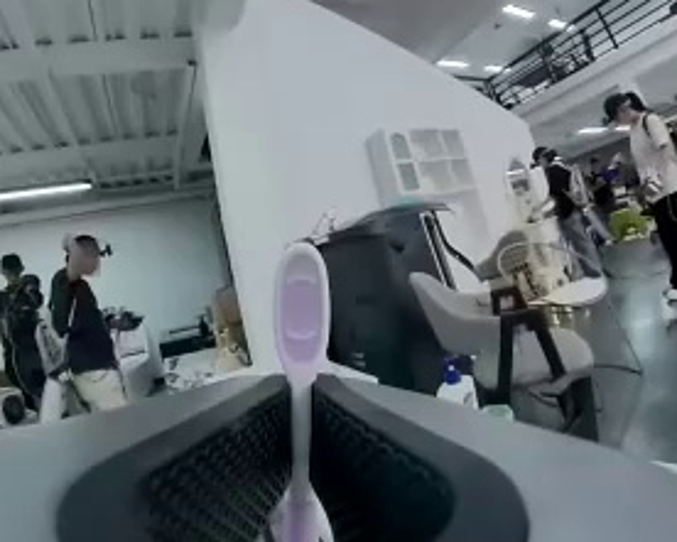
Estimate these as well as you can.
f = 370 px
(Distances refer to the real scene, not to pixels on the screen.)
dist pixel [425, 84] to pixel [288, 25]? About 149.7 cm.
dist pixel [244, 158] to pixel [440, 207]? About 100.9 cm.
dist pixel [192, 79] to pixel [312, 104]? About 99.1 cm.
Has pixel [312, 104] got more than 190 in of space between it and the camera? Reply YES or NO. NO.
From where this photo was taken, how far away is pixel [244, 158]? About 177.1 cm.
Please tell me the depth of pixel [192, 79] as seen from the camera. About 223.5 cm.
